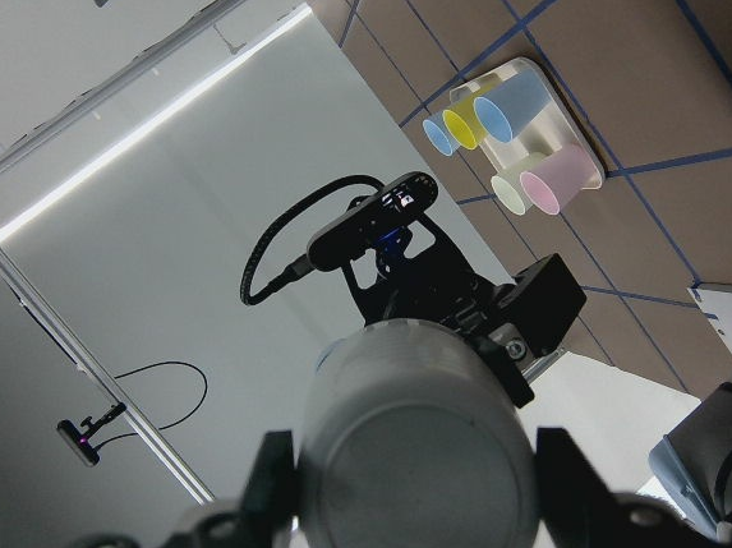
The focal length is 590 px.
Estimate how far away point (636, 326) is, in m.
1.09
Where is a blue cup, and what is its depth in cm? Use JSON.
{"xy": [434, 125], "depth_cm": 102.1}
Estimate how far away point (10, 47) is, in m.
2.37
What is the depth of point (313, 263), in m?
0.34
